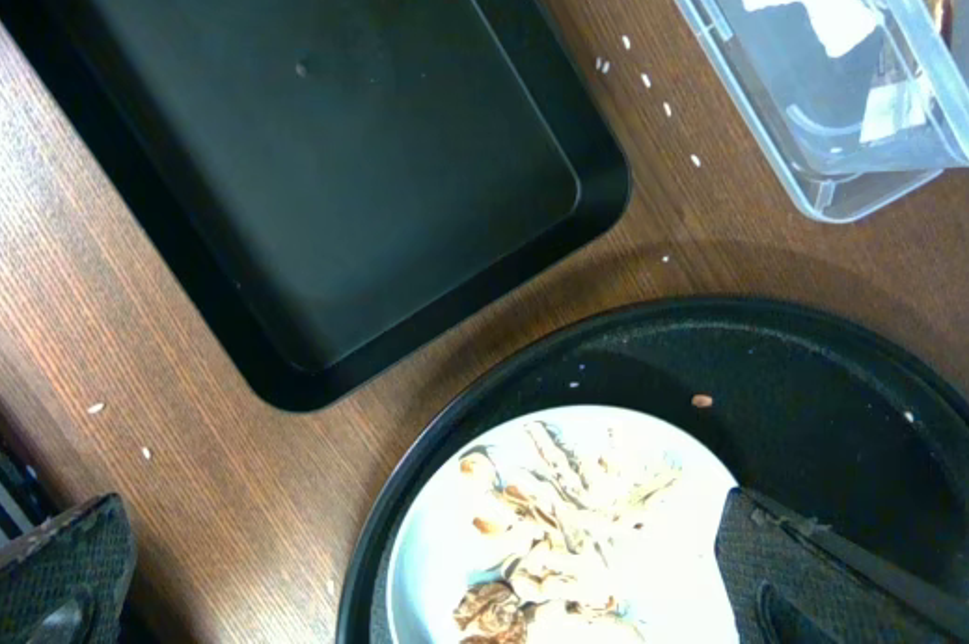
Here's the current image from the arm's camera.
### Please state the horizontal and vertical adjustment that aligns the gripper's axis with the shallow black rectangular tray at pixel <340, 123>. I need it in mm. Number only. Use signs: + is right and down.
(-42, -26)

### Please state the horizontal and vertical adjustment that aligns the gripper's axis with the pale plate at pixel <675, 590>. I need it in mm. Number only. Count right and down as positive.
(129, 198)

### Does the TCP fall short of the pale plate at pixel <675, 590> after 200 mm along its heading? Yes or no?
no

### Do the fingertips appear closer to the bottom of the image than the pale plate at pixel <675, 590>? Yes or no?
no

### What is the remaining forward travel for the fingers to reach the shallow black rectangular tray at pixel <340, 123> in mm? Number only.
224

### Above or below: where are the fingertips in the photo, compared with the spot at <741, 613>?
above

